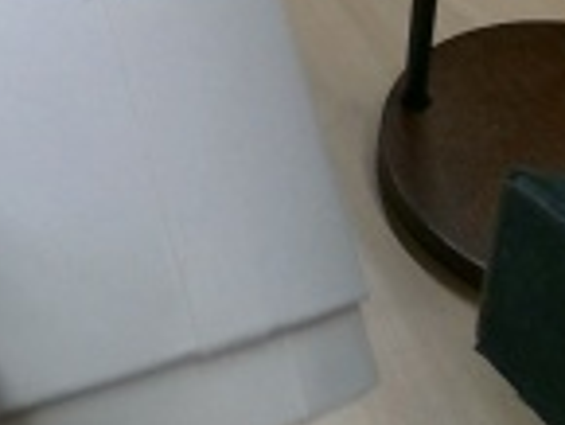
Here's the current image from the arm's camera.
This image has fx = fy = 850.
Looking through the camera, pixel 44,189 is about ten centimetres away.
Pixel 485,243 has a depth from the camera of twenty-five centimetres.
distance from pixel 325,376 to pixel 75,68 is roughly five centimetres
Going straight from pixel 504,146 to pixel 118,212 covers nineteen centimetres.
The scene depth at pixel 325,376 is eleven centimetres.
